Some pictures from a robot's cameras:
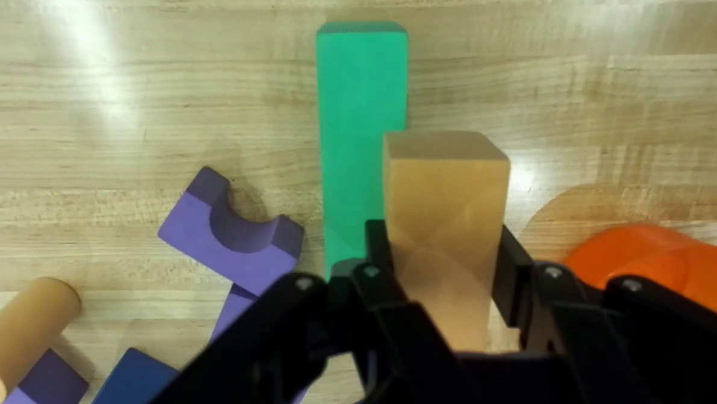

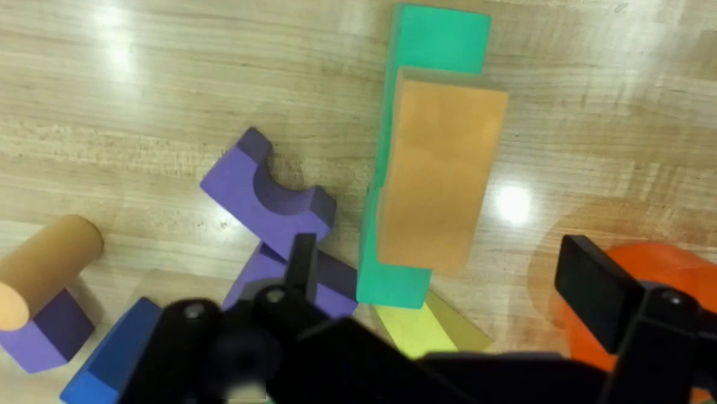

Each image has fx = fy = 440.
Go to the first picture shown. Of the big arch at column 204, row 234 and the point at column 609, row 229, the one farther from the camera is the point at column 609, row 229.
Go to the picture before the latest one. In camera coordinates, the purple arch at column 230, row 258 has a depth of 0.258 meters.
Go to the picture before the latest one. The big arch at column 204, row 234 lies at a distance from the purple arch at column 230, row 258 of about 0.021 meters.
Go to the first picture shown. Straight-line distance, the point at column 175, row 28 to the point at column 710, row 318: 0.256 meters.
